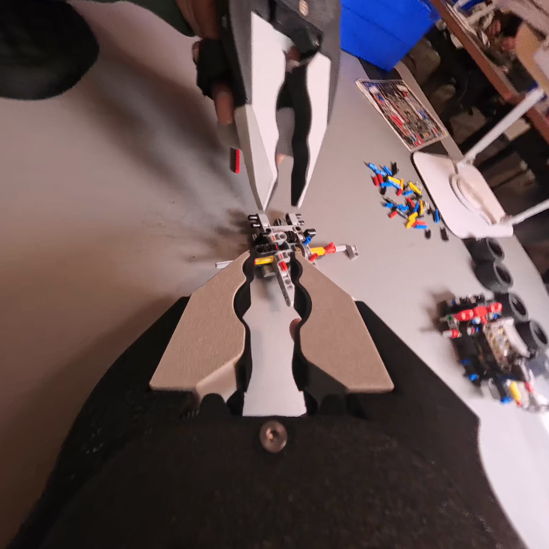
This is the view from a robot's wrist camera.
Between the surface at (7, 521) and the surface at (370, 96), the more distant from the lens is the surface at (370, 96).
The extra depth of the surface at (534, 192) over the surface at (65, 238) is 51 in.
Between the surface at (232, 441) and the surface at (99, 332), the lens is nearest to the surface at (232, 441).
